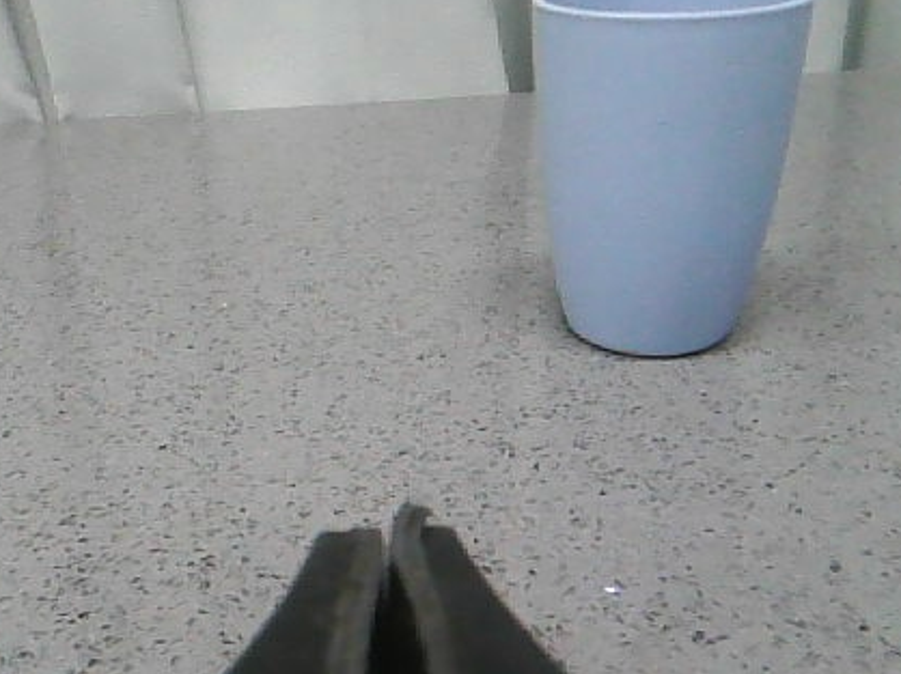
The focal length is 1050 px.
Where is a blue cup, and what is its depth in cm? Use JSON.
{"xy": [667, 76], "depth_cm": 27.8}
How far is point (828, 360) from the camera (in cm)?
32.3
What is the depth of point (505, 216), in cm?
45.9
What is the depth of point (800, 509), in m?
0.26
